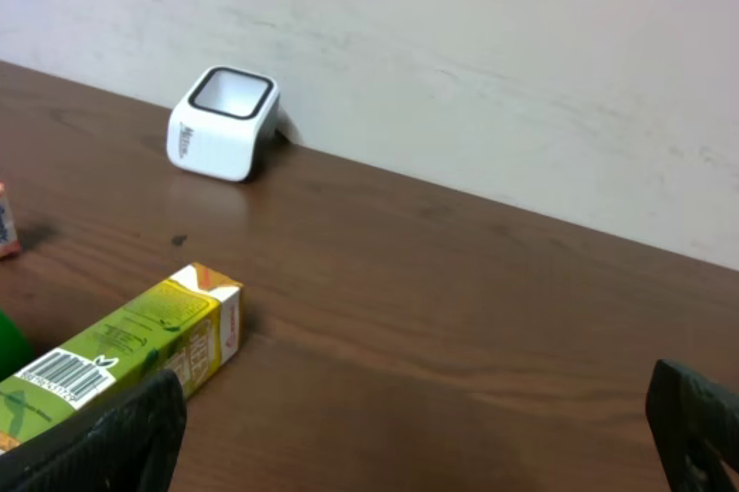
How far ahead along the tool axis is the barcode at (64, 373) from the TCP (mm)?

81

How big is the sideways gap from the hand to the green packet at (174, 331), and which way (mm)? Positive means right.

-119

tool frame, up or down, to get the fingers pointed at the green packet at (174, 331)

down

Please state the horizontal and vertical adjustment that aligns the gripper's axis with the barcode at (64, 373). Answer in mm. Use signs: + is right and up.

-149, -64

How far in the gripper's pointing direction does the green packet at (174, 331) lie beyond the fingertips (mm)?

118

